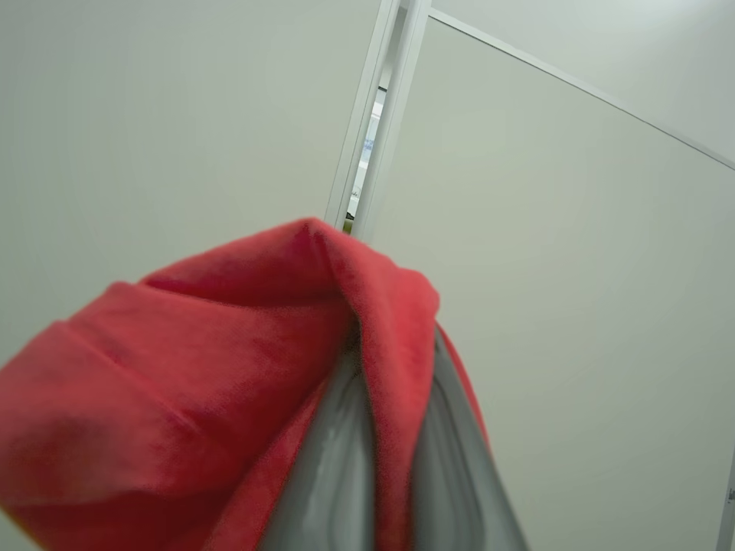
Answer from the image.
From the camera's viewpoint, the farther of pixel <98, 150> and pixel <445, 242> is pixel <445, 242>.
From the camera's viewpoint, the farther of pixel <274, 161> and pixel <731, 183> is pixel <731, 183>.
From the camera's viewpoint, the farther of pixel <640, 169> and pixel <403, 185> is pixel <640, 169>.
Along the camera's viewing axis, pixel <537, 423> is 0.679 m out.
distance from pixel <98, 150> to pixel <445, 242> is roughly 0.501 m
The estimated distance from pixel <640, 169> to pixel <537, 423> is 0.572 m.
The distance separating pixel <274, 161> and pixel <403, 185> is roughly 0.200 m.
